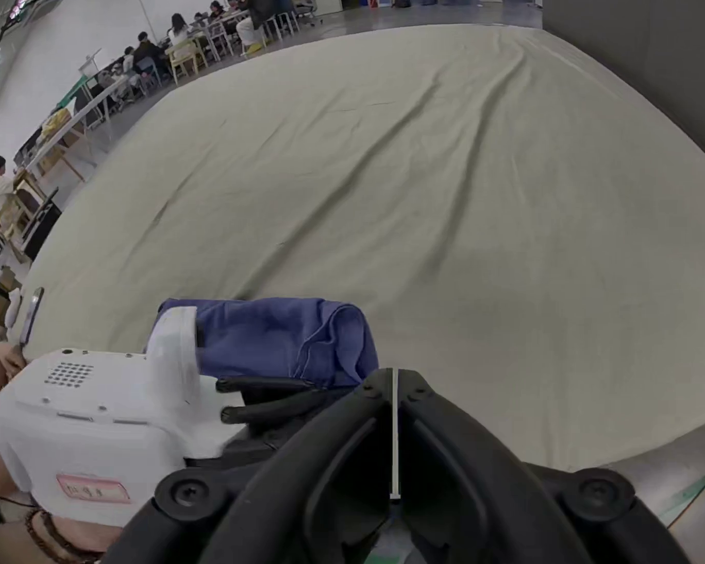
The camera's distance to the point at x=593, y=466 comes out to 15.3 cm.
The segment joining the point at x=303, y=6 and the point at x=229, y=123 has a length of 539.6 cm.
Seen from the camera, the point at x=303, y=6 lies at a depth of 363.0 cm.
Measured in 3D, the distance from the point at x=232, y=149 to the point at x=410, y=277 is 48.1 cm.
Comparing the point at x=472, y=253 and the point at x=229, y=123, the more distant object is the point at x=229, y=123.
